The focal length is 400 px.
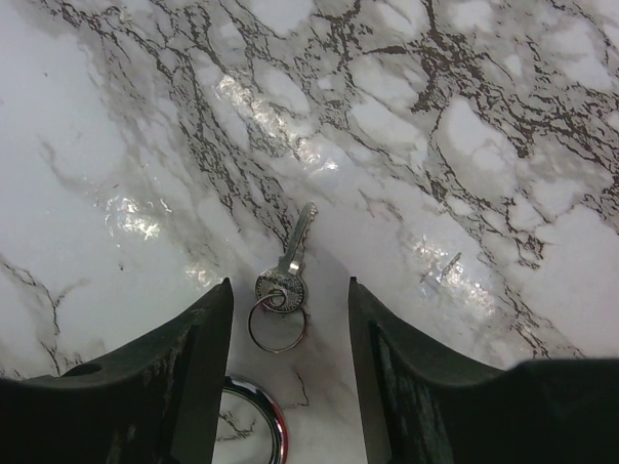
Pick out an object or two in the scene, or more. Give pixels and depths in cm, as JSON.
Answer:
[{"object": "marble table", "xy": [98, 144], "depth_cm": 15.6}, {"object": "key", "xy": [288, 259], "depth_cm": 15.5}]

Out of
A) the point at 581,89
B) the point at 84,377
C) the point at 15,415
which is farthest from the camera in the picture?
the point at 581,89

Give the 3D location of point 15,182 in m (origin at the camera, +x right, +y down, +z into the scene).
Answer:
(-0.118, -0.020, 0.159)

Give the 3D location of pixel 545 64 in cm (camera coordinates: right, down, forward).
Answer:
(8.5, -6.0, 14.5)

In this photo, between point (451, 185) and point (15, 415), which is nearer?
point (15, 415)

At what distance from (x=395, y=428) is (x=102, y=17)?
0.170 m

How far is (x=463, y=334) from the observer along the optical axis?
15.5cm

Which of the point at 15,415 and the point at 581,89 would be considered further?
the point at 581,89

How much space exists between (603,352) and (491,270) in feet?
0.176

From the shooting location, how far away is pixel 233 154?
0.153m

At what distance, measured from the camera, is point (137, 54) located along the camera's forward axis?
0.499ft

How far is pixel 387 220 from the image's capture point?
0.152m

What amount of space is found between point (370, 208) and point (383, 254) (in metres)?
0.018

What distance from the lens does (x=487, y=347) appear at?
15.5cm

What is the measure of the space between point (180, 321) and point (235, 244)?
0.056m

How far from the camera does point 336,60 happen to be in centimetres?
14.8

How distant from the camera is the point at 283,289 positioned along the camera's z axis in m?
0.156

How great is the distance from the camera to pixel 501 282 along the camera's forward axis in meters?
0.152
